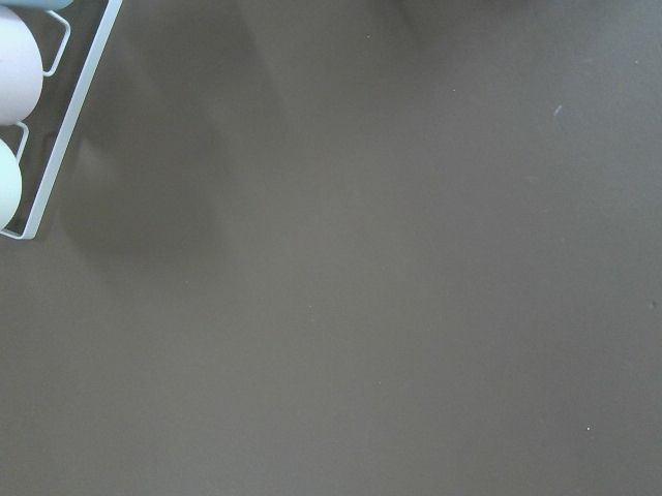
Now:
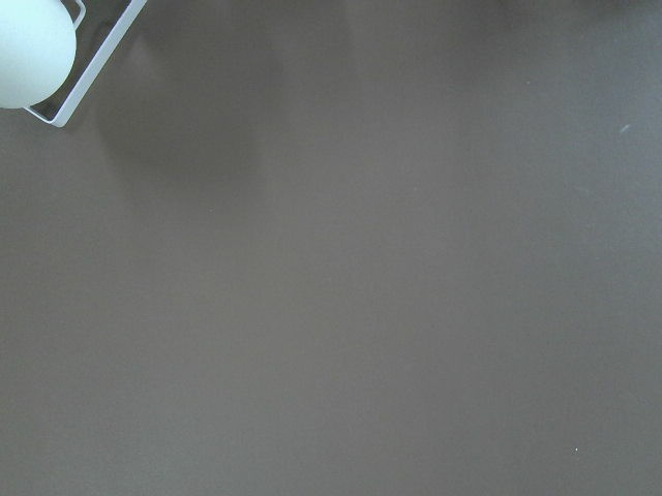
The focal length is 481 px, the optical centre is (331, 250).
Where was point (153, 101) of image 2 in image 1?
[109, 195]
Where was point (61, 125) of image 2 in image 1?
[32, 236]
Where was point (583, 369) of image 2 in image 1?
[576, 349]
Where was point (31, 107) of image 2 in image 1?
[1, 228]
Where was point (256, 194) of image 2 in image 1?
[223, 257]
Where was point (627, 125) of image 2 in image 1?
[559, 106]
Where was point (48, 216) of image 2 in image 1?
[39, 323]
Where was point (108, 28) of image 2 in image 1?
[53, 138]
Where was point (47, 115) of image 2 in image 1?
[17, 230]
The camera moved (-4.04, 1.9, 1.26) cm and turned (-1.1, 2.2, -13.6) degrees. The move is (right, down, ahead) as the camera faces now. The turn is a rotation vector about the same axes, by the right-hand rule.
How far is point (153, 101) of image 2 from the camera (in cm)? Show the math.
Same point in image 1: (109, 195)
Lens distortion: small
Without the rotation = (109, 195) rotated by (1.1, -2.2, 13.6) degrees = (106, 131)
Shift in x = 106 - 153 = -47 px
Pixels from centre = 106 - 331 = -225 px
Depth = (focal length * move right - pixels from centre * move ahead) / shift = (481 * (-4.04) - (-225) * 1.26) / (-47) = (-1943.24 - (-283.5)) / (-47) = -1659.74 / (-47) = 35.3 cm
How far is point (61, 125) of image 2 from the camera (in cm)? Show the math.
Same point in image 1: (32, 236)
Lens distortion: small
Without the rotation = (32, 236) rotated by (1.1, -2.2, 13.6) degrees = (18, 152)
Shift in x = 18 - 61 = -43 px
Pixels from centre = 18 - 331 = -313 px
Depth = (focal length * move right - pixels from centre * move ahead) / shift = (481 * (-4.04) - (-313) * 1.26) / (-43) = (-1943.24 - (-394.38)) / (-43) = -1548.86 / (-43) = 36.0 cm
